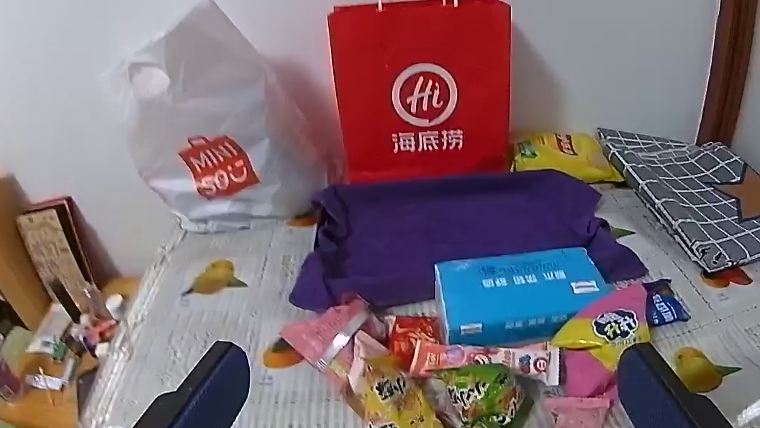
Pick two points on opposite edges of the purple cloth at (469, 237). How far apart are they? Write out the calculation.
Actual span ~ 34.0 cm
Edge pixels: (314, 249), (606, 228)
Apparent span = sqrt((606 - 314)**2 + (249 - 228)**2) = 293 px
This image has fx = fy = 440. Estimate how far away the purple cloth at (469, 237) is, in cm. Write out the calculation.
Depth = focal length * actual span / apparent span = 440 * 34.0 / 293 = 51.1 cm
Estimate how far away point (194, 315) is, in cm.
43.9
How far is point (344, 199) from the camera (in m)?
0.599
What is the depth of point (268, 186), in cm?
55.1
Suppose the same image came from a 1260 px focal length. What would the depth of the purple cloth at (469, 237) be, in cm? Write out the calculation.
Depth = focal length * actual span / apparent span = 1260 * 34.0 / 293 = 146.2 cm
